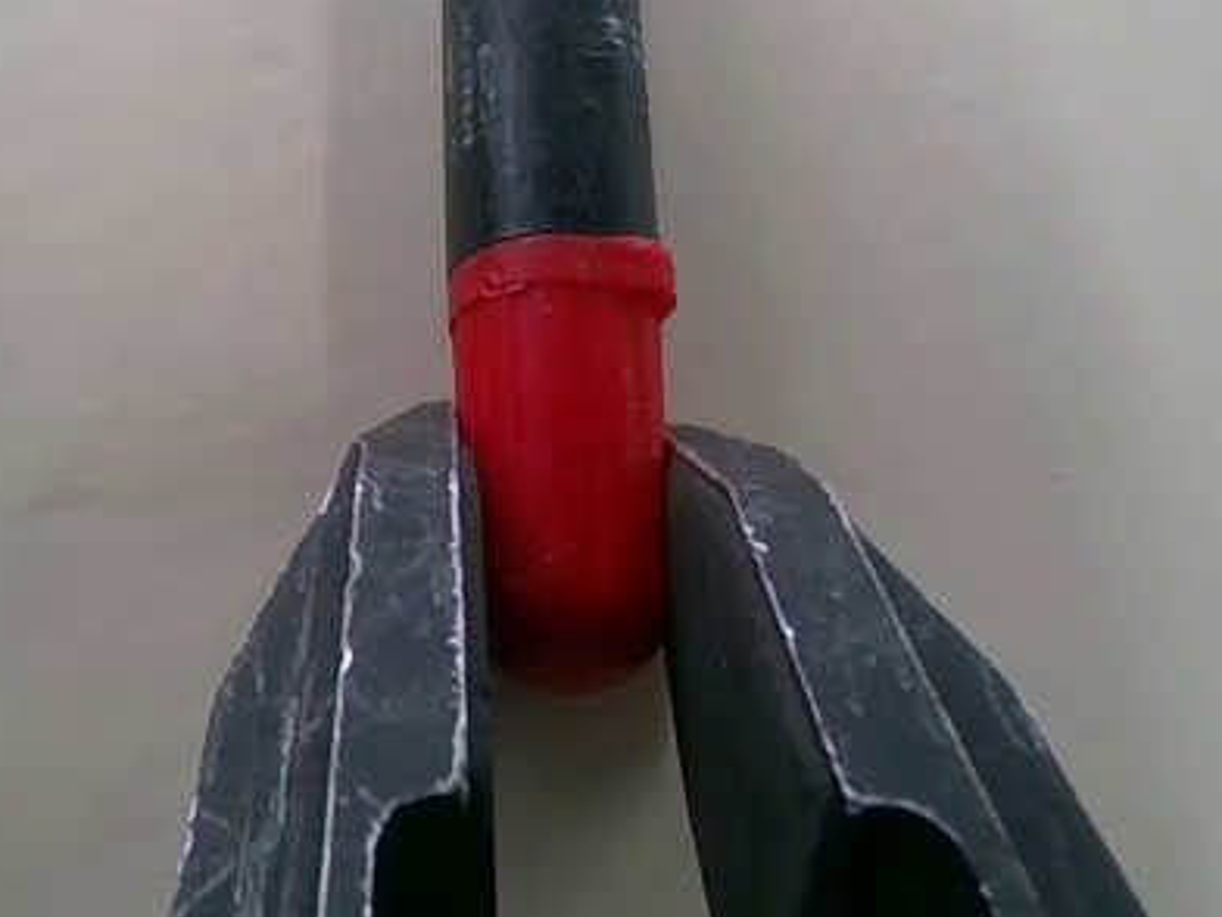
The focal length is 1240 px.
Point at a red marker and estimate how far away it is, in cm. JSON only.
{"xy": [562, 294], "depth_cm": 8.9}
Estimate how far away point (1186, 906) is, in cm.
9.6
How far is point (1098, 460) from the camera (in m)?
0.112
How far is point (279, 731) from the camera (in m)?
0.062
